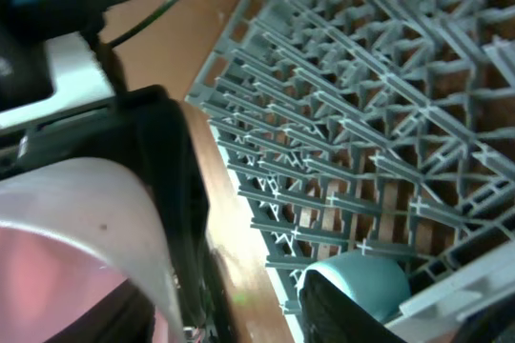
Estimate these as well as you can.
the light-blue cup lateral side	right
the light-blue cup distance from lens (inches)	10.2
